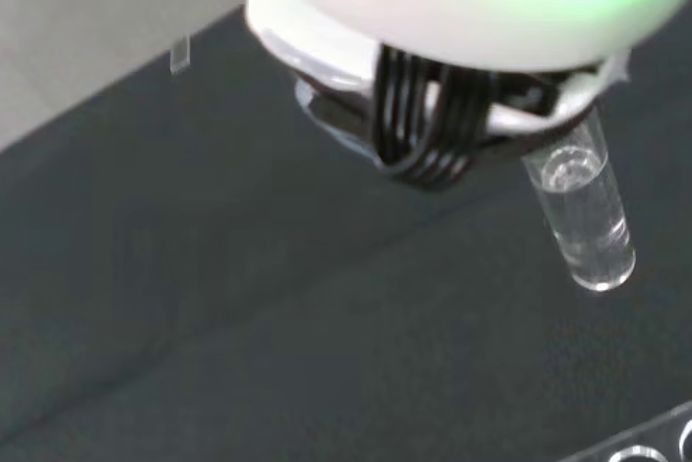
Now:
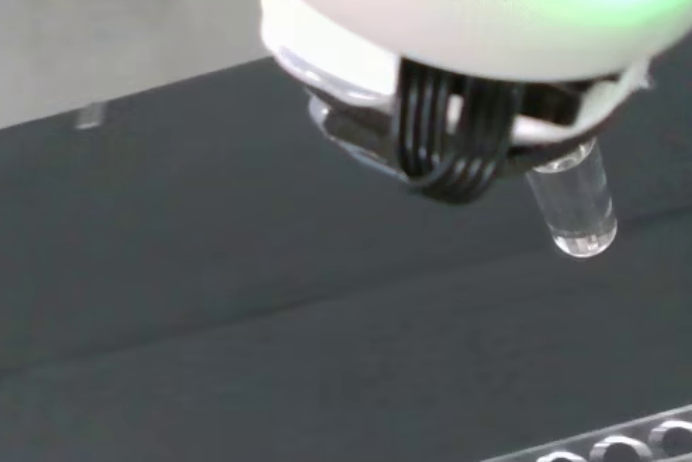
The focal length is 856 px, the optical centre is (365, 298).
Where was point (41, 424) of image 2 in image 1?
[212, 403]
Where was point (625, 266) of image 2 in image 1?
out of view
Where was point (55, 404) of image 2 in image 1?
[222, 378]
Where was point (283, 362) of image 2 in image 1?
[473, 274]
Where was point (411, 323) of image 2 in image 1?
[625, 190]
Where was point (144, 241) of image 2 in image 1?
[270, 176]
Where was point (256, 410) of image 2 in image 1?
[457, 337]
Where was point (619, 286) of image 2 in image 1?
out of view
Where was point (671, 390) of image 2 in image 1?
out of view
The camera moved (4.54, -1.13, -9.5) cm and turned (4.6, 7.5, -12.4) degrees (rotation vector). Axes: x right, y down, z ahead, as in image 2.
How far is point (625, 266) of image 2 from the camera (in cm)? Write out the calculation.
In image 1: out of view, so can't triangulate
Estimated depth ≈ 50.9 cm
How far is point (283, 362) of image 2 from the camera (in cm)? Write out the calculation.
In image 1: (473, 274)
Lens distortion: small
Without the rotation = (473, 274) rotated by (-4.6, -7.5, 12.4) degrees = (356, 354)
Parallax in x = 356 - 283 = 73 px
Pixels from centre = 356 - 365 = -9 px
Depth = (focal length × move right - pixels from centre × move ahead) / parallax = (856 × 4.54 - (-9) × (-9.5)) / 73 = (3886.24 - 85.5) / 73 = 3800.74 / 73 = 52.1 cm
